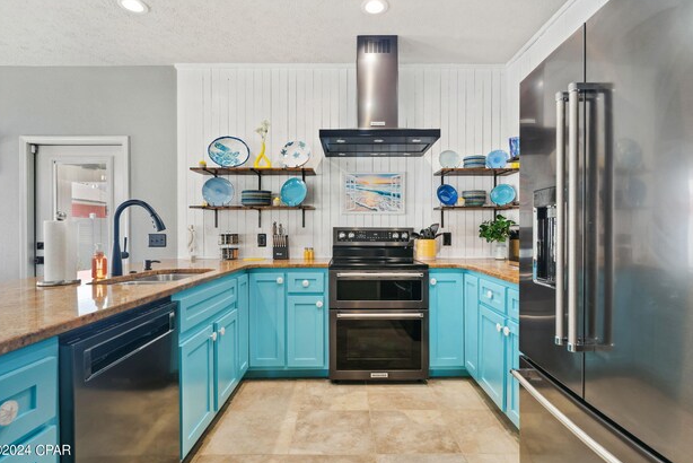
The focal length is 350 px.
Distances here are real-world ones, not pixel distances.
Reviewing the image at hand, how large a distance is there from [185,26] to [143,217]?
5.59ft

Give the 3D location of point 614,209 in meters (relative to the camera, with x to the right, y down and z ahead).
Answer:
(0.64, -0.05, 0.83)

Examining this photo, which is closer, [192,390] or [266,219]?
[192,390]

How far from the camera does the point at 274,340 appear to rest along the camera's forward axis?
8.89ft

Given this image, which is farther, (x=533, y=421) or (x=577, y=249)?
(x=533, y=421)

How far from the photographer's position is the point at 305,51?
300cm

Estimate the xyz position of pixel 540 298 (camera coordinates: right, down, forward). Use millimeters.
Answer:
(663, 229, 1192)

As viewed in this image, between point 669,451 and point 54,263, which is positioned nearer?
point 669,451

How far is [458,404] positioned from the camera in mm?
2340

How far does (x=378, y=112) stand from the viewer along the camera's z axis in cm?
285

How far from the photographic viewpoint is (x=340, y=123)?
130 inches

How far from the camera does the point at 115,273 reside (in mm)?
1912

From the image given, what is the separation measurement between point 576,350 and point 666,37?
2.39 feet

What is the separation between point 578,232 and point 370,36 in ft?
8.02

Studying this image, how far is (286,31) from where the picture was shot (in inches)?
106

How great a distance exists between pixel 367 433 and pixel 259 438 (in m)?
0.61

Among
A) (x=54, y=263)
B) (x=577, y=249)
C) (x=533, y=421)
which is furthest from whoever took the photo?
(x=54, y=263)

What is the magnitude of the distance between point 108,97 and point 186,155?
2.95 ft

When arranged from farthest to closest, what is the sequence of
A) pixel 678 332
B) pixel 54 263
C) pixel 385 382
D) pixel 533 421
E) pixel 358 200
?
pixel 358 200 > pixel 385 382 > pixel 54 263 > pixel 533 421 > pixel 678 332

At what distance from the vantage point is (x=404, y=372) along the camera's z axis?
2614 millimetres

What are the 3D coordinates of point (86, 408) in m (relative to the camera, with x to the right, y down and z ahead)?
(-0.76, 0.51, 1.03)

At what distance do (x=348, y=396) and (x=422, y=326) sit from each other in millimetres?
733

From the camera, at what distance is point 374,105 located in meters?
2.86
